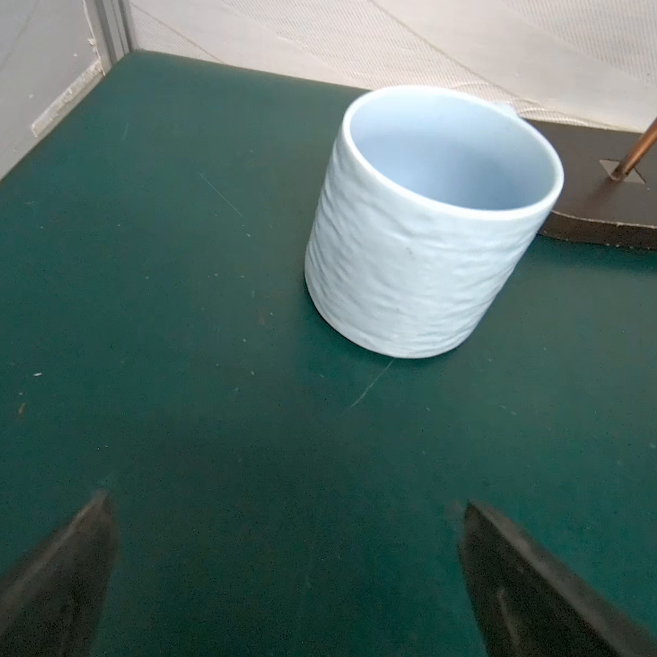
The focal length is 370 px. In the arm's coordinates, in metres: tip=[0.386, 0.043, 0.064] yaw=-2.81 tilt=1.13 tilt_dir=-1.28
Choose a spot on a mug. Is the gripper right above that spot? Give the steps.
Mug: pixel (443, 179)
Where the gripper would land: (279, 557)
Error right in the image ≈ 0.082 m
Error up in the image ≈ 0.158 m
Image right, in the arm's axes = (cos(yaw), sin(yaw)) = (cos(-2.81), sin(-2.81)) = (-0.946, -0.326)
Image up, in the arm's axes = (-sin(yaw), cos(yaw)) = (0.326, -0.946)
Move = error right · image right + error up · image up = 0.082 · (-0.946, -0.326) + 0.158 · (0.326, -0.946) = (-0.026, -0.176) m
Target = tip + move = (0.386, 0.043) + (-0.026, -0.176) = (0.360, -0.133) m
Length of the move = √((-0.026)² + (-0.176)²) = 0.178 m
Lined up (within 0.02 m)? 0.178 ≥ 0.02, so no
